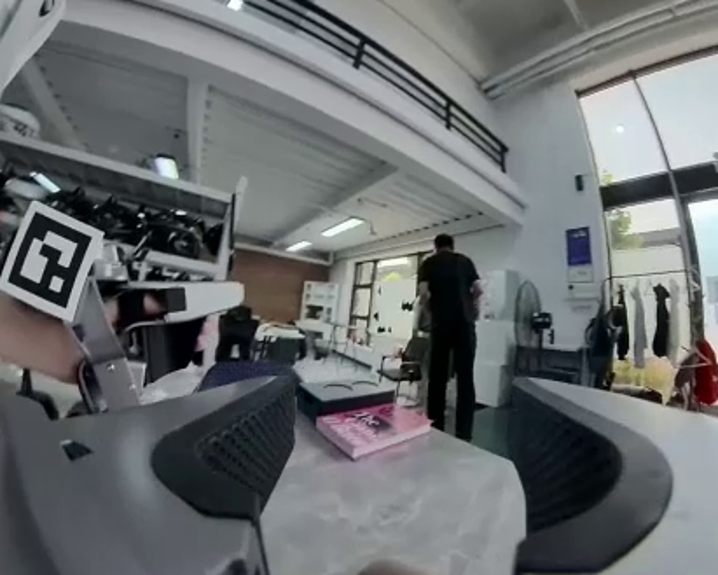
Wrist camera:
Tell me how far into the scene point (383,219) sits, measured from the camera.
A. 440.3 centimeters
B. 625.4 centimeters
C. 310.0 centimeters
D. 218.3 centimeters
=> A. 440.3 centimeters
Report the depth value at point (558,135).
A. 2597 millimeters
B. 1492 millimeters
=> A. 2597 millimeters
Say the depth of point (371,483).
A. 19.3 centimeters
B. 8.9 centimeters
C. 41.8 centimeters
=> C. 41.8 centimeters
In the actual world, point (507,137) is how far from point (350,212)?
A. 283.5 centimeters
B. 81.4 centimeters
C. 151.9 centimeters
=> A. 283.5 centimeters
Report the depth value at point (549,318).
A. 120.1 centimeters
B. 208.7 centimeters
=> B. 208.7 centimeters
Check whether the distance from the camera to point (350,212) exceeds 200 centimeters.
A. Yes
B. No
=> A. Yes
